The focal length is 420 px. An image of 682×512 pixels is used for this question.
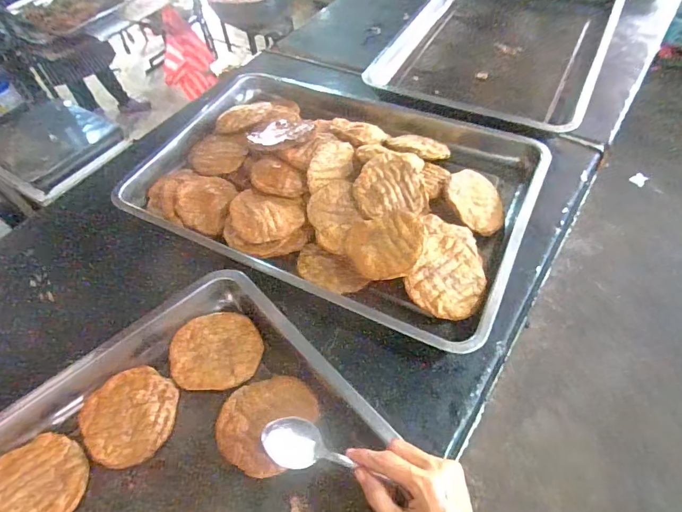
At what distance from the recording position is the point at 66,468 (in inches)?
17.63

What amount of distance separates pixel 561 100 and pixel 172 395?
79.9cm

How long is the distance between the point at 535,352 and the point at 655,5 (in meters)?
1.01

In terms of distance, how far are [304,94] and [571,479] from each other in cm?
126.4

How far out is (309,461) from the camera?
0.37m

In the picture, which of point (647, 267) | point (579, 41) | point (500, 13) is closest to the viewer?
point (579, 41)

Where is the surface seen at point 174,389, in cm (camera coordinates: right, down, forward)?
(-19.6, 15.7, 49.7)

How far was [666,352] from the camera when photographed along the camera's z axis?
1469 millimetres

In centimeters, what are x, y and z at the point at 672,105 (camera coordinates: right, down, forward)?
(177.2, -80.1, 225.3)

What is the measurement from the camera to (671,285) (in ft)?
5.03

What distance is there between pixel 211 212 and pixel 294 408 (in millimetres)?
318

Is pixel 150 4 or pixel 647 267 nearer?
pixel 647 267

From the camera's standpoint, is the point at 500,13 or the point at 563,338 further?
the point at 563,338

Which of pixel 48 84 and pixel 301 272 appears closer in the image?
pixel 301 272

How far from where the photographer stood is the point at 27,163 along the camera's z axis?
1604 mm

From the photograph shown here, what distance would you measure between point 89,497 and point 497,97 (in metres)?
0.88

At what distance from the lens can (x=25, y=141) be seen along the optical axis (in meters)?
1.66

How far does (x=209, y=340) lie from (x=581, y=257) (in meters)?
1.57

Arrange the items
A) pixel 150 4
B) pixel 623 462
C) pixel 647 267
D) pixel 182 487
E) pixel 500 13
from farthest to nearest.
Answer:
pixel 150 4 → pixel 647 267 → pixel 623 462 → pixel 500 13 → pixel 182 487

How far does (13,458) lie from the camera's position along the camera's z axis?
1.493 feet

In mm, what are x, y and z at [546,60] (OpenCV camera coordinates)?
(420, -400, 862)

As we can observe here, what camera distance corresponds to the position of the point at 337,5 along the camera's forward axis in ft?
4.04

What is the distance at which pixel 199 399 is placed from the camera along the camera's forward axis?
19.58 inches
